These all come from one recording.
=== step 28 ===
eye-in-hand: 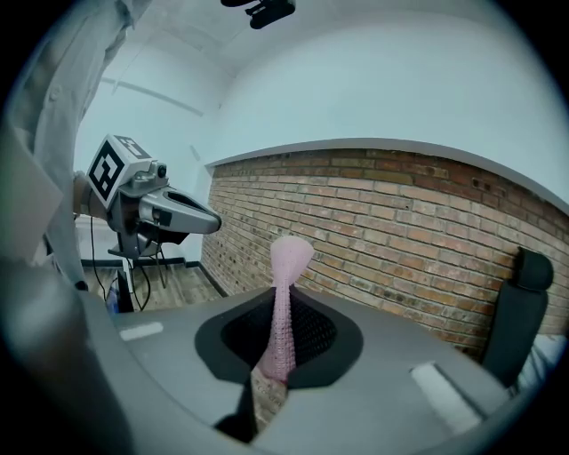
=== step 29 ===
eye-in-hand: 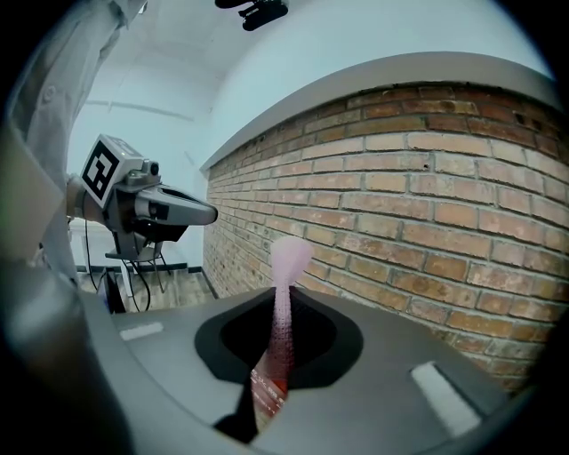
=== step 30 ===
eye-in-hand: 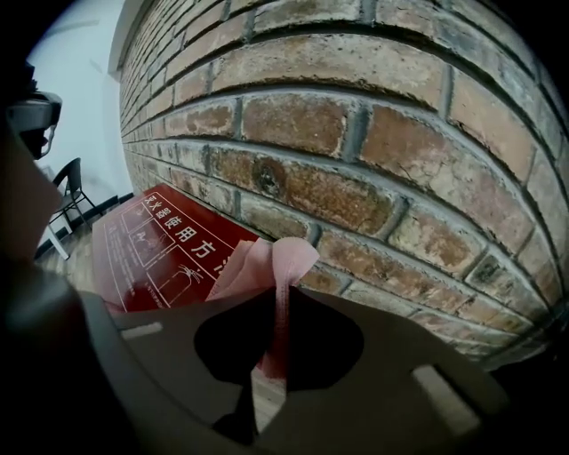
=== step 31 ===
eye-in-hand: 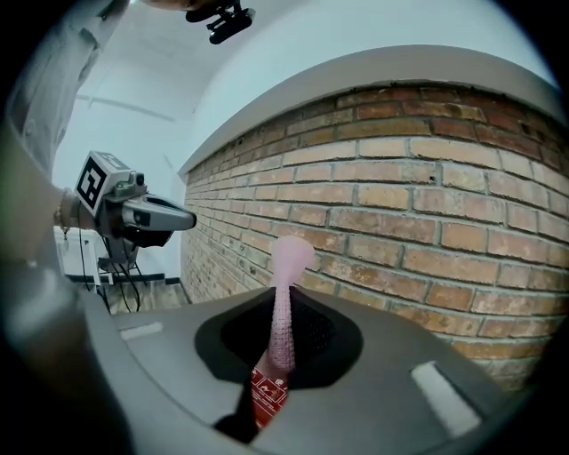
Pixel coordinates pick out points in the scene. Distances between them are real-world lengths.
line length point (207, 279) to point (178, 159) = 1528 mm
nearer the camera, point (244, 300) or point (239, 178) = point (244, 300)
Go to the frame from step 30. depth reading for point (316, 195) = 123 mm
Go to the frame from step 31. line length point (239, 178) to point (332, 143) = 441 mm
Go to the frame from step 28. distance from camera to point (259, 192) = 1030 mm
